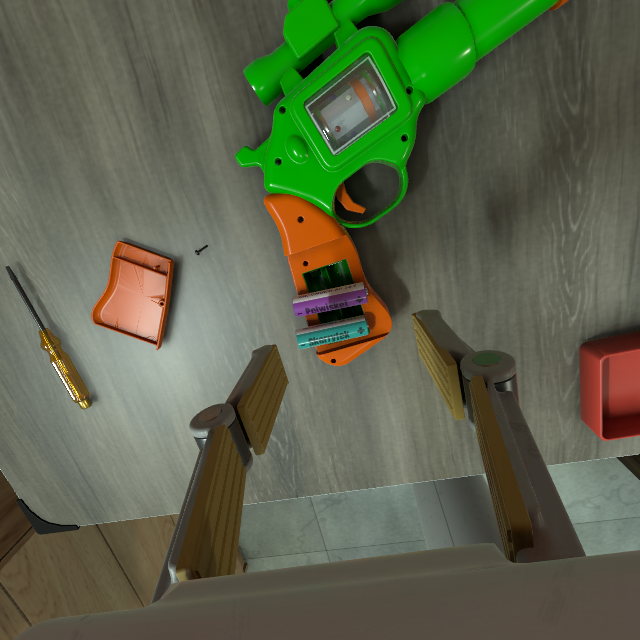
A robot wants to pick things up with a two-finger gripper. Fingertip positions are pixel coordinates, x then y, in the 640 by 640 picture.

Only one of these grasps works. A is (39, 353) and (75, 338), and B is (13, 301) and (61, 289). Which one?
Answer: A

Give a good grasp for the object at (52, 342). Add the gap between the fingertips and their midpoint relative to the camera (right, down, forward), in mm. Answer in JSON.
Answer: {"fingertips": [[35, 344], [71, 334]], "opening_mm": 35, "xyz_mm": [-223, 16, 294]}

